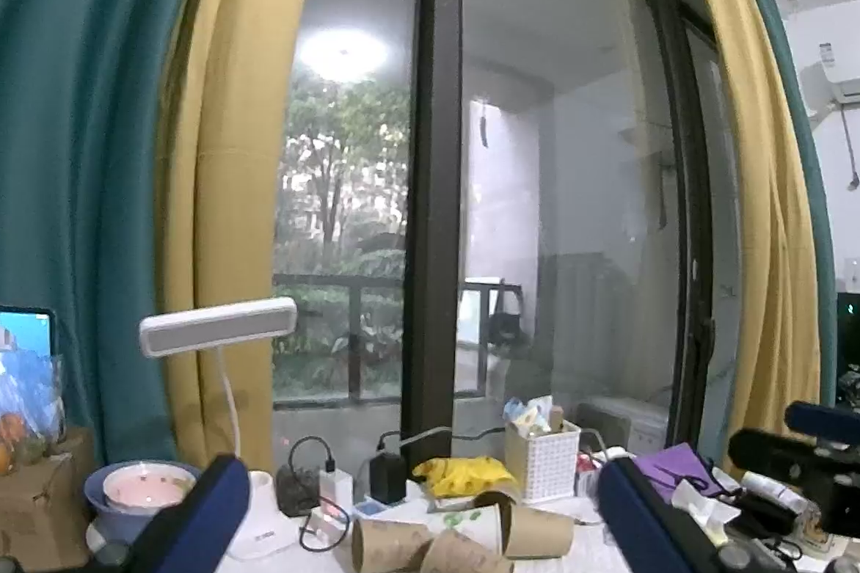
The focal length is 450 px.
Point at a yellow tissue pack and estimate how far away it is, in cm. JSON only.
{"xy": [449, 474], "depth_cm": 64.6}
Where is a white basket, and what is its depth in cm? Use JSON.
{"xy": [542, 464], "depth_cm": 66.8}
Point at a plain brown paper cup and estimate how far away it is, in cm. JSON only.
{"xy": [384, 547], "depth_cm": 46.8}
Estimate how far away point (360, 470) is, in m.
0.627
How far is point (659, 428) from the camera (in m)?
1.213
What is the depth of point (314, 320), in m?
0.721
